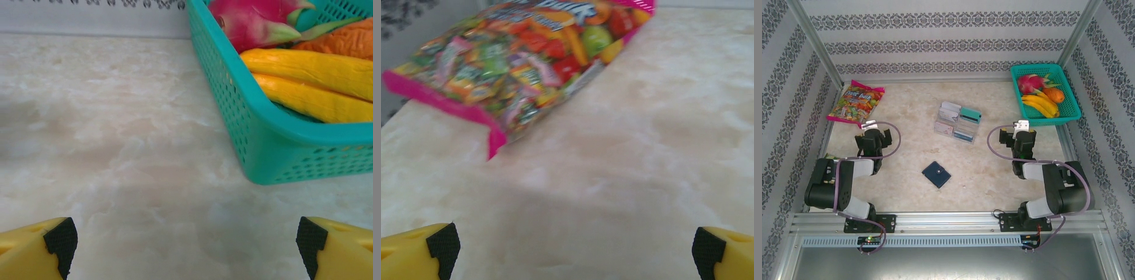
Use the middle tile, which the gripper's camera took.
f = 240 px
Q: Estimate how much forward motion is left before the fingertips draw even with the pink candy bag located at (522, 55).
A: The pink candy bag located at (522, 55) is 16.3 cm ahead.
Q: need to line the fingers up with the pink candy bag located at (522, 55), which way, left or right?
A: I'd say left.
